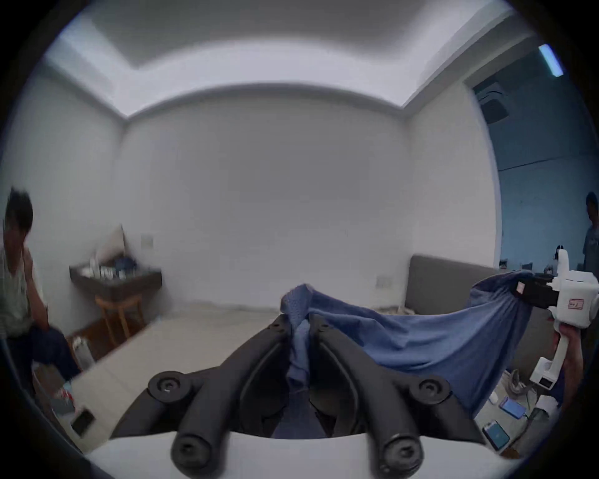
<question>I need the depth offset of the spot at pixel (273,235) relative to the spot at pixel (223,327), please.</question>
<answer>0.34 m.</answer>
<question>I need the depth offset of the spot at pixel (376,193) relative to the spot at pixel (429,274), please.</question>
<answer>0.27 m.</answer>
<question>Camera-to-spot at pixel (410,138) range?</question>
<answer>1.38 m.</answer>
